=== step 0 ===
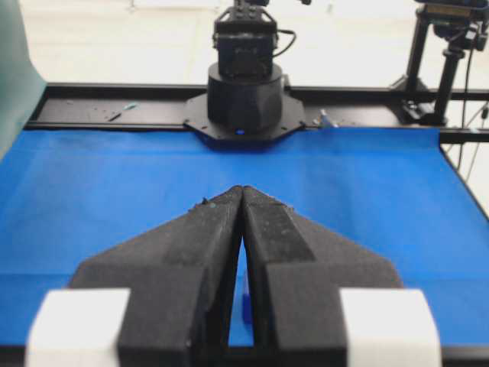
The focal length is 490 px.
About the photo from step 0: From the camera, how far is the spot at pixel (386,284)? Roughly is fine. Roughly 8 cm.
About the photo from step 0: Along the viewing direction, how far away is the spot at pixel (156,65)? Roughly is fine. Roughly 256 cm.
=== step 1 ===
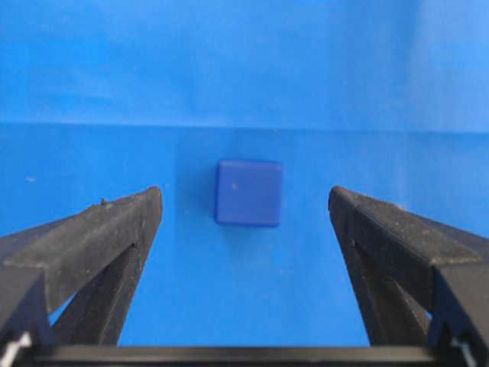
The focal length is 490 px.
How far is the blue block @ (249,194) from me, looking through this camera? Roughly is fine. Roughly 29 cm.
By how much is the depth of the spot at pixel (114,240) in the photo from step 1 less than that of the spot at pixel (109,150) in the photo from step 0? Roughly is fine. 63 cm.
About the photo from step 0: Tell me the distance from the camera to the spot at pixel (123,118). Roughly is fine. Roughly 85 cm.
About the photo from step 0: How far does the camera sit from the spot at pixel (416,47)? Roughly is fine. Roughly 88 cm.
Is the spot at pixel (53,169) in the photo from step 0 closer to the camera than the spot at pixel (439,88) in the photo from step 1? No.
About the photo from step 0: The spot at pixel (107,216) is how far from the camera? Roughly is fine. Roughly 62 cm.
